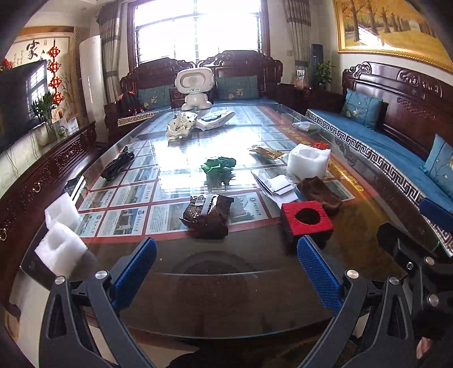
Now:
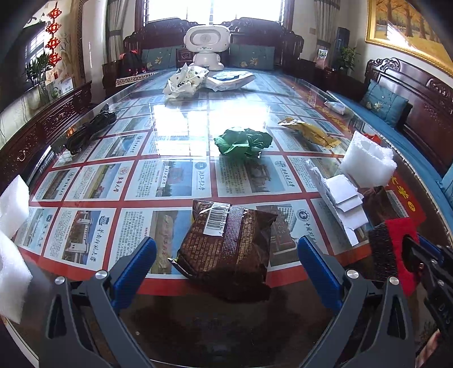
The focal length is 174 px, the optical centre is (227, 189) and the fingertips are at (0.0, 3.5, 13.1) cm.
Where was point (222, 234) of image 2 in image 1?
[202, 205]
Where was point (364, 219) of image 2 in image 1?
[295, 197]
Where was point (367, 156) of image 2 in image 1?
[302, 159]
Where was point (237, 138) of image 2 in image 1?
[213, 163]
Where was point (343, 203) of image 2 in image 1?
[279, 190]
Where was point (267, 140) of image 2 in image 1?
[232, 162]
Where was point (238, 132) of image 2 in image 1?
[214, 160]
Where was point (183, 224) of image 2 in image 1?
[186, 208]
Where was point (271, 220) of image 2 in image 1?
[230, 201]
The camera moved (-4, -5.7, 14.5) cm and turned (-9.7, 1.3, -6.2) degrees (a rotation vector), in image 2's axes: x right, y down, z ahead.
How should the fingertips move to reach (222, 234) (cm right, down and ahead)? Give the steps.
Match in image 1: (202, 205)
Lens distortion: small
Without the rotation = (202, 205) rotated by (9.7, -1.3, 6.2) degrees = (198, 173)
Disparity in y = 173 − 234 = -61 px
Pixels from centre = 173 − 189 = -16 px
Depth = (focal length × move down − pixels from centre × move ahead) / disparity = (174 × (-5.7) − (-16) × 14.5) / (-61) = (-991.8 − (-232)) / (-61) = -759.8 / (-61) = 12.5 cm
Right of the camera = (x − centre x) × depth / focal length = (222 − 227) × 12.5 / 174 = -0.4 cm
Down from the camera = (y − centre y) × depth / focal length = (234 − 189) × 12.5 / 174 = 3.2 cm
Offset = (right, down, depth) − fingertips = (-0.4, 3.2, 12.5) − (0.0, 3.5, 13.1) = (-0.4, -0.3, -0.6) cm
Would the fingertips close on that exact spot? yes
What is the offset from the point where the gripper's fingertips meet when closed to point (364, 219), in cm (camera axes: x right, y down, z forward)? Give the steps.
Match in image 1: (295, 197)
Lens distortion: too large to triangulate
Estimated depth ≈ 14.8 cm
Right of the camera ≈ 15.4 cm
Down from the camera ≈ 3.4 cm
Offset = (right, down, depth) − fingertips = (15.4, 3.4, 14.8) − (0.0, 3.5, 13.1) = (15.4, -0.1, 1.7) cm
Would the fingertips close on that exact spot? no
